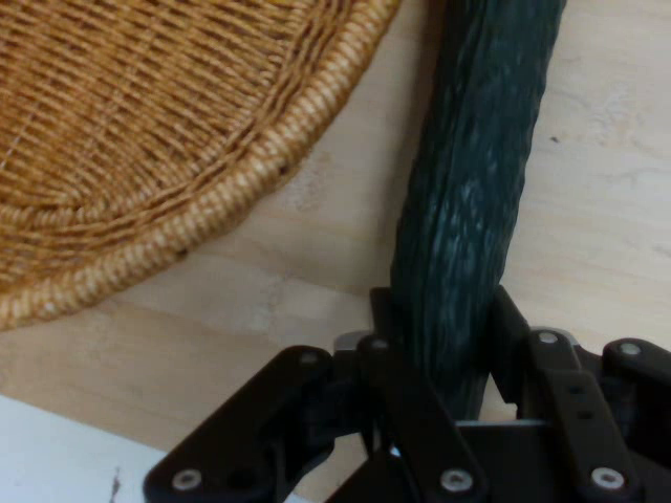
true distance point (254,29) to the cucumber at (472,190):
113 mm
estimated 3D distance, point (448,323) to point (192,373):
96 mm
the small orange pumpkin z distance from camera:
Small orange pumpkin not visible
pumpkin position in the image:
Not in this picture
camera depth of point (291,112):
154 mm
